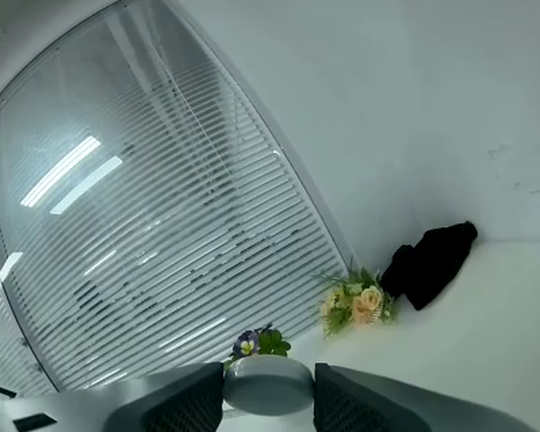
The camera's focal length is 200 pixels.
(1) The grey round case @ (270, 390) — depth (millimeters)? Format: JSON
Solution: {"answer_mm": 76}
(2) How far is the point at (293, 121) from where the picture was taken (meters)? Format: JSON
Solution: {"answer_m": 0.571}
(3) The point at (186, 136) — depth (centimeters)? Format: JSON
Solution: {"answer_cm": 59.4}
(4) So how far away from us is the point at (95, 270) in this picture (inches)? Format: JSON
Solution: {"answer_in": 18.7}
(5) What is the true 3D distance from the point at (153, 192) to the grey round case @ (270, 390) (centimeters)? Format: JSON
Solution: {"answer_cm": 59.2}
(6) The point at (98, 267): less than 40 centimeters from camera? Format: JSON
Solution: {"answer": false}
